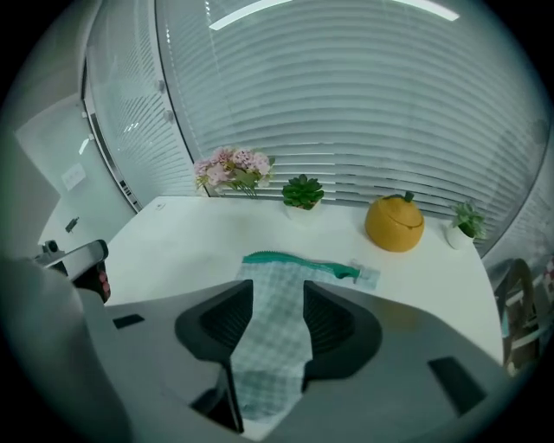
Question: Ranking the point seen at (275, 322) and point (266, 184) by distance from the camera, which comes out farther?
Answer: Point (266, 184) is the more distant one.

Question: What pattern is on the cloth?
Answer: A pale checked pattern

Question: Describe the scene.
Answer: A black two-fingered gripper is held over a white table with a checked cloth lying on it. Along the back of the table are pink flowers, two small green plants in white pots and a yellow rounded container. Behind the table are glass panels with horizontal blinds.

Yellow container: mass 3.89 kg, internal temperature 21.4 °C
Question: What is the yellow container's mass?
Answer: 3.89 kg

Question: What depth does the camera see point (338, 257) at?
Answer: Its depth is about 18.3 cm.

Question: which one is more distant point (308, 111) or point (283, 136)
Answer: Point (283, 136).

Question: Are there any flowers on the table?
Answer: Yes, there are pink flowers toward the back of the table.

Question: Tell me the distance from the viewpoint to point (340, 246).
Answer: Close to 19.7 cm.

